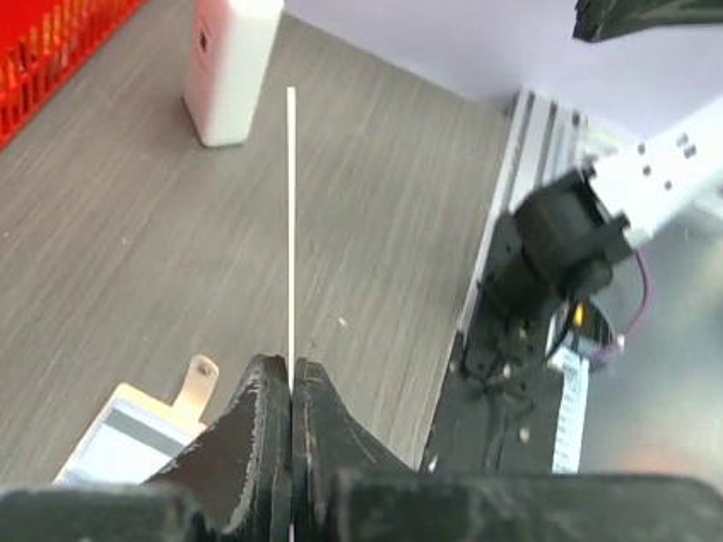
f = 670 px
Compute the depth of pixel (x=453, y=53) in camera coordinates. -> 81 centimeters
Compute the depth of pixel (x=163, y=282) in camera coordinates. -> 53 centimeters
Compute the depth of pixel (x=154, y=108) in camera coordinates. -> 63 centimeters
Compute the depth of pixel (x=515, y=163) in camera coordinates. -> 75 centimeters
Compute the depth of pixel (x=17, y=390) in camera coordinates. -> 45 centimeters
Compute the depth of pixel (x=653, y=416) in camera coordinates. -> 62 centimeters
